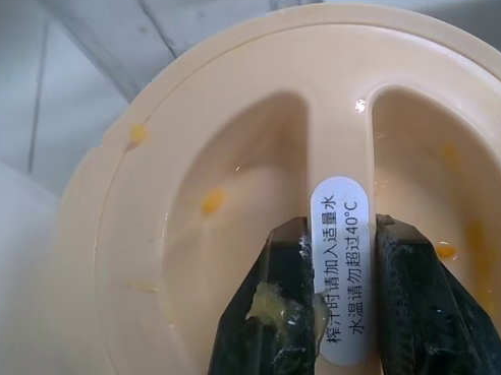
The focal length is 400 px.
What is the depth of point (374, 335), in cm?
8.4
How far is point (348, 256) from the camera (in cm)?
8.7
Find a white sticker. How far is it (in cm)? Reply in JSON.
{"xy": [338, 267], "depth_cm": 8.6}
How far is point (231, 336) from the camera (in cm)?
6.3
